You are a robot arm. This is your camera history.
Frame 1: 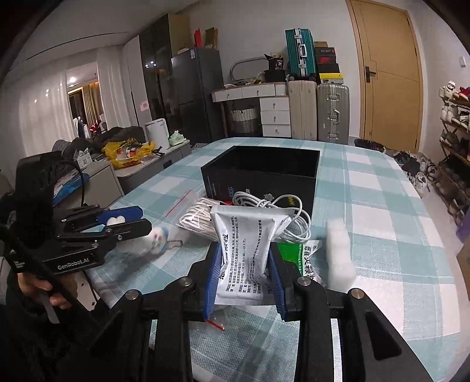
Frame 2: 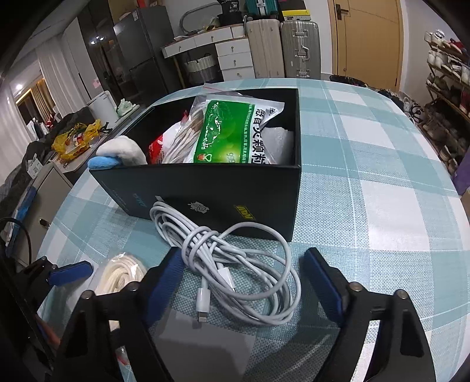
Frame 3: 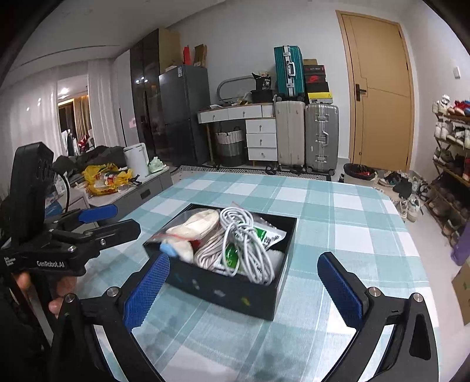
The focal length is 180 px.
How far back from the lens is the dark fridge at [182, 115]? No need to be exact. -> 205 cm
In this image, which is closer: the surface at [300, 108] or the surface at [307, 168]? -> The surface at [300, 108]
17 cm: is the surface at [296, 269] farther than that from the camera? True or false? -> True
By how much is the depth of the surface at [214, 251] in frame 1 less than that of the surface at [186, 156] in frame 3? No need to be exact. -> 225 cm
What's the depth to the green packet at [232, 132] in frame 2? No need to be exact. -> 13 cm
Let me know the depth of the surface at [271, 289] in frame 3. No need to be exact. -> 15 cm
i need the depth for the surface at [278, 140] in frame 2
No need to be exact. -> 13 cm
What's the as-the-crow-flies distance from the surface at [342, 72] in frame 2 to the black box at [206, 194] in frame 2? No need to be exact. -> 238 cm
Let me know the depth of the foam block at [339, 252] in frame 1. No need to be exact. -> 16 cm
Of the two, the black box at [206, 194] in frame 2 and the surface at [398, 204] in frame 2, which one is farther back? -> The surface at [398, 204] in frame 2
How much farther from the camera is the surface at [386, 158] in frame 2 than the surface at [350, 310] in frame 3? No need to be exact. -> 11 cm
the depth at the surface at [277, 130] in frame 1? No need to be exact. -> 193 cm
